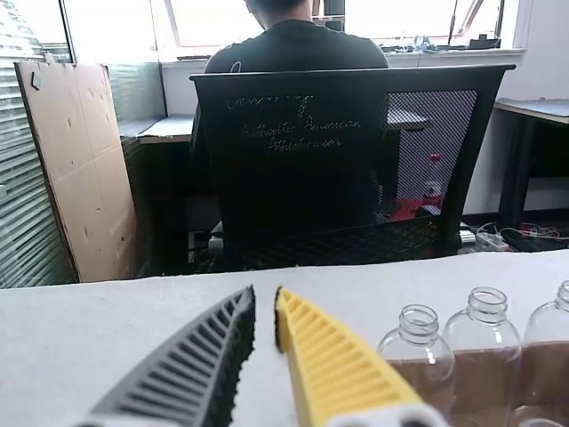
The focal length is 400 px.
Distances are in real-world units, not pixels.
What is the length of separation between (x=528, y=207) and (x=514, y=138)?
368mm

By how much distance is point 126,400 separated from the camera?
0.264 feet

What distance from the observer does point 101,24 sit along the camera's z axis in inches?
43.95

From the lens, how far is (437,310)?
38.4cm

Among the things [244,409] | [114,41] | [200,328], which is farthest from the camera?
[114,41]

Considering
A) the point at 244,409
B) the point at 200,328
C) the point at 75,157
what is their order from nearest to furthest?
the point at 200,328 → the point at 244,409 → the point at 75,157

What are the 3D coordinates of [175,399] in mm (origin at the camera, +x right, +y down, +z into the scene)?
(-22, 38, 82)

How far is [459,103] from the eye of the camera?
637 millimetres

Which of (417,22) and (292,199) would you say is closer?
(292,199)

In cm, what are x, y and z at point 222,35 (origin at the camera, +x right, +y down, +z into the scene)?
(-26.4, -74.7, 167.5)

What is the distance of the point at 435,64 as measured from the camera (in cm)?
172.0

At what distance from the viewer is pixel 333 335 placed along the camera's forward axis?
4.29 inches

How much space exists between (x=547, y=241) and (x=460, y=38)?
38.10 inches

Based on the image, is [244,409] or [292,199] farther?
[292,199]

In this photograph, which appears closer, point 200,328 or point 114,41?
point 200,328

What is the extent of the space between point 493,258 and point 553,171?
1657 mm

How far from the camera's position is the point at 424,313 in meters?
0.203

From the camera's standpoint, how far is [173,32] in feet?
5.466

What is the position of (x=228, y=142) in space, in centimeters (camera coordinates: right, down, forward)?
(-9.1, -11.4, 63.8)

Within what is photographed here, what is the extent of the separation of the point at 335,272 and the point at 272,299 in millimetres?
84

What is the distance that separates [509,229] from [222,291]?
177.3 centimetres

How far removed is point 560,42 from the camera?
5.718ft

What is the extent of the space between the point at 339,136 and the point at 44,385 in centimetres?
50.8
